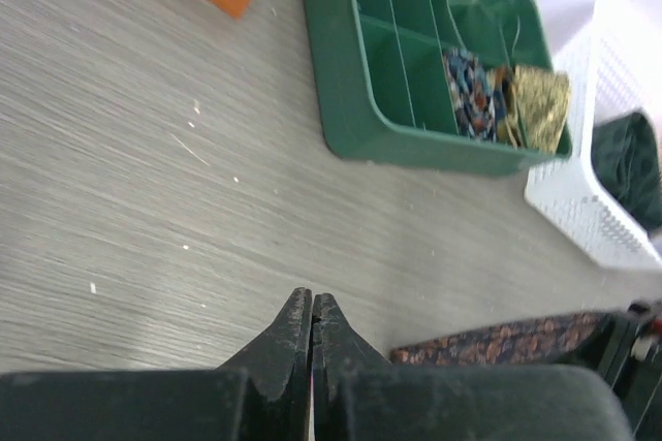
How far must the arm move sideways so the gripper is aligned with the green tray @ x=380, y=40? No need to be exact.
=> 0.06 m to the right.
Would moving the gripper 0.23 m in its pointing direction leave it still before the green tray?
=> yes
